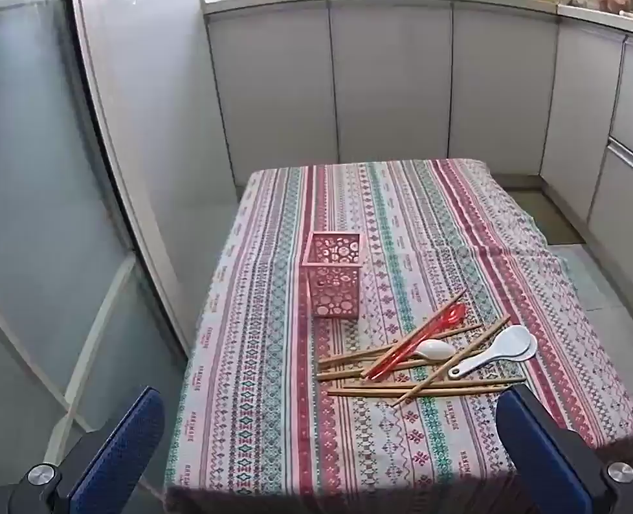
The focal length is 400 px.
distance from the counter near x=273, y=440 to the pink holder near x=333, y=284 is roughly 21.8 cm
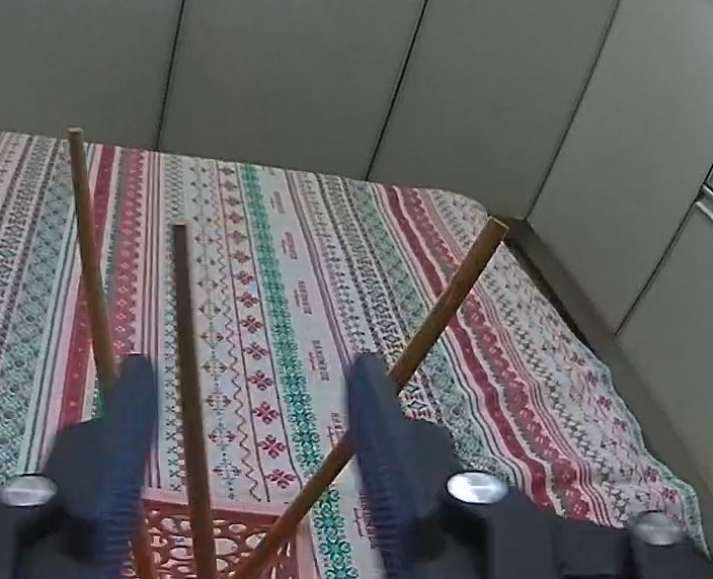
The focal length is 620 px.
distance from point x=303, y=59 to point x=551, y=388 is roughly 72.6 cm
